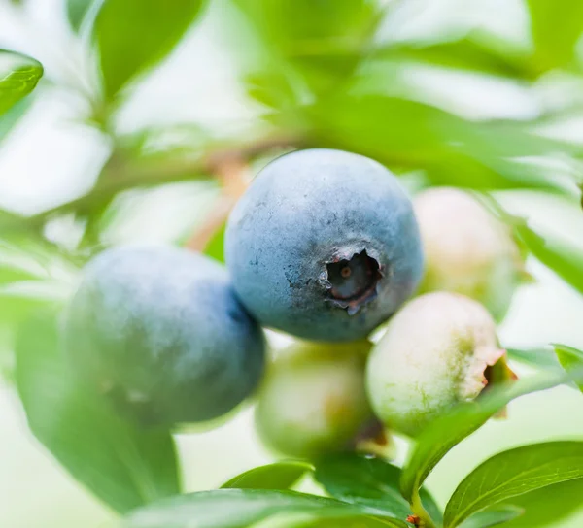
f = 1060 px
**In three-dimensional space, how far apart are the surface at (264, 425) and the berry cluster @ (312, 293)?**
0.017 m

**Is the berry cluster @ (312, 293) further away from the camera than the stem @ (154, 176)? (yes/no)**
no

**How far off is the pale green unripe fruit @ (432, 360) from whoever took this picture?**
0.078 m

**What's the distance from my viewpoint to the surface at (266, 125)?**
0.110 m

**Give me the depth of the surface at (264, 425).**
0.091 m

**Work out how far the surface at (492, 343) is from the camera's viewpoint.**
0.079 m

